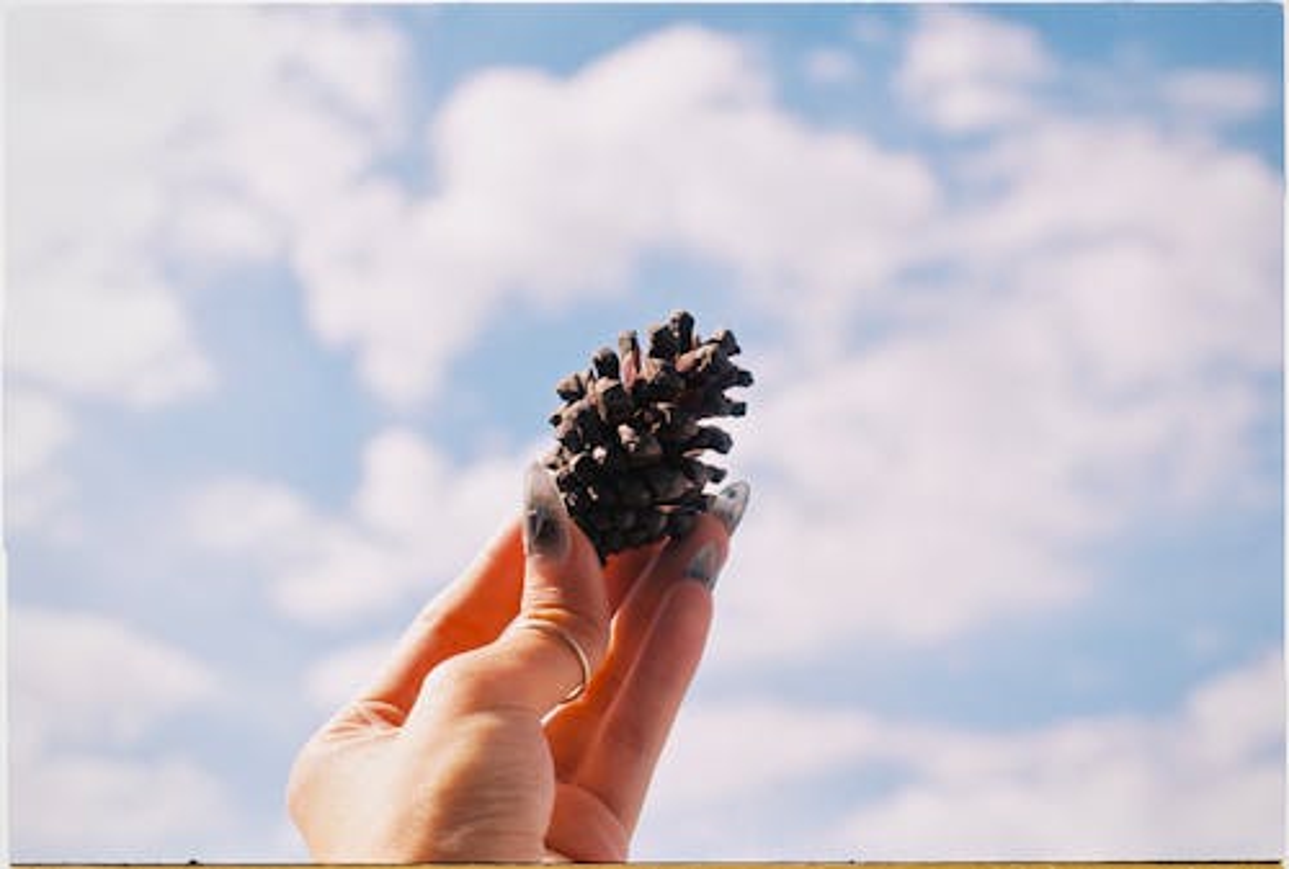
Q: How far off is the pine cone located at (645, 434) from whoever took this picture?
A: Roughly 492 mm.
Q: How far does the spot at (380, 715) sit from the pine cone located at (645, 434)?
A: Roughly 98 mm.
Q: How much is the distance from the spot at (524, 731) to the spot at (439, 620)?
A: Roughly 75 mm.
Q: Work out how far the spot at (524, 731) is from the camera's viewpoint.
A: Roughly 452 mm.
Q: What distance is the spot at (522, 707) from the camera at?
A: Roughly 455 mm.
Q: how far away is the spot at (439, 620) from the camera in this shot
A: Roughly 520 mm.
